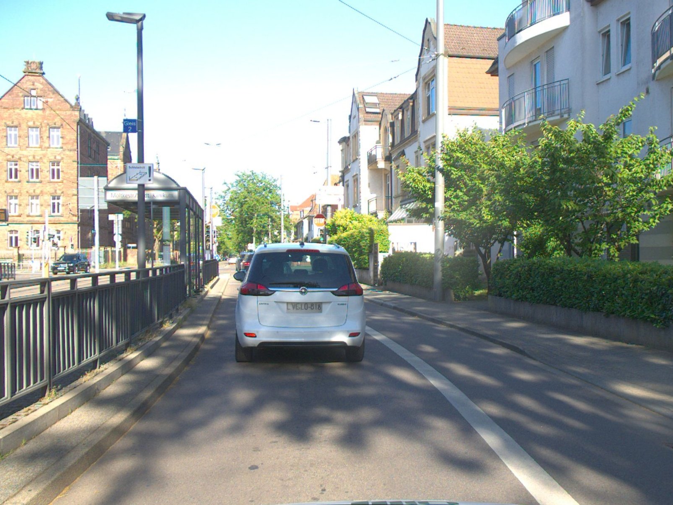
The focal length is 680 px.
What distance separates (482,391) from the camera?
25.0 feet

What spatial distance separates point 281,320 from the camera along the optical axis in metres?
8.76

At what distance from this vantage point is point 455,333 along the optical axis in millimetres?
13293

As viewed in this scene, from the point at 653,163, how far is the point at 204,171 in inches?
755

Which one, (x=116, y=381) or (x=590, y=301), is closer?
(x=116, y=381)

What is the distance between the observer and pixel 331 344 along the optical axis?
8.77 metres

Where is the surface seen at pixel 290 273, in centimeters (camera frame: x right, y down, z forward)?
(-59, 26, 877)

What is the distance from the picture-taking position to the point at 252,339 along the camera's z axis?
28.7 ft

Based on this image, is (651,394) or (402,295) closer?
(651,394)

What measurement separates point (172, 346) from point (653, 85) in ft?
44.3

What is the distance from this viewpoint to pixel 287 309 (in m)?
8.57

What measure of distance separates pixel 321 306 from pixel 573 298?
595 cm

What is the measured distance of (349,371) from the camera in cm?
886

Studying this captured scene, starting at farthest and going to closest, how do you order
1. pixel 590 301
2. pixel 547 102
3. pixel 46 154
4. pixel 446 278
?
pixel 46 154 > pixel 547 102 > pixel 446 278 > pixel 590 301

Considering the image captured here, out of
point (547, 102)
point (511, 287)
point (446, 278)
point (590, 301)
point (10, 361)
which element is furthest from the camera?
point (547, 102)

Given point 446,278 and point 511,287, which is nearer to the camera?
point 511,287

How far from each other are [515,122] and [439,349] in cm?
1448

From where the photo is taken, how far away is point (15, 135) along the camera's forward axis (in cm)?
8122

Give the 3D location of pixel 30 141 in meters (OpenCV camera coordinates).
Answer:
(-35.77, -12.43, 81.36)

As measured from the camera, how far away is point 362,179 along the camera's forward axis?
52.5 meters

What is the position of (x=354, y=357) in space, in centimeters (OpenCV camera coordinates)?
(25, 137, 931)

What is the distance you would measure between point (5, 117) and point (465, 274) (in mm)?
75904

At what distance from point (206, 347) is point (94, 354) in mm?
3988
